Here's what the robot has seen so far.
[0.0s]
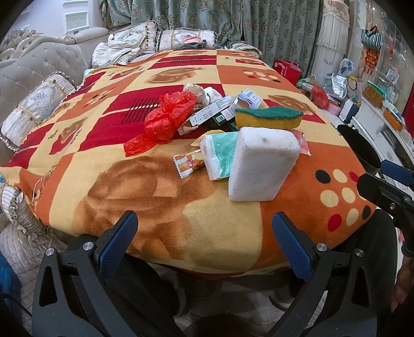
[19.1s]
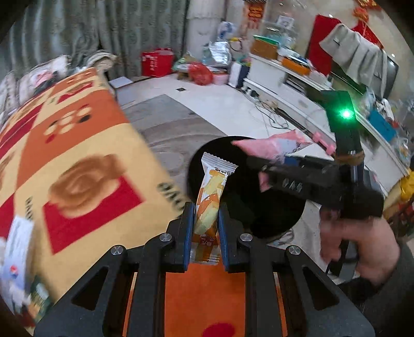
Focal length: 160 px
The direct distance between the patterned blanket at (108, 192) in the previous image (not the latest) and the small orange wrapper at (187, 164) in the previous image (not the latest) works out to 11.6cm.
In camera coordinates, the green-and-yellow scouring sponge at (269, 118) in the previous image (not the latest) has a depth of 19.8cm.
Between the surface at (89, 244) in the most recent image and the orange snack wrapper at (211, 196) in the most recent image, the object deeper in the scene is the surface at (89, 244) in the most recent image.
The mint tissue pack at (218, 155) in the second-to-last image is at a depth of 18.8cm.
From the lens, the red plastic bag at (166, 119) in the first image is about 20.9cm away.
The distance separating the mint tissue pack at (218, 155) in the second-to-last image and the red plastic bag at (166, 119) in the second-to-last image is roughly 9.1cm.
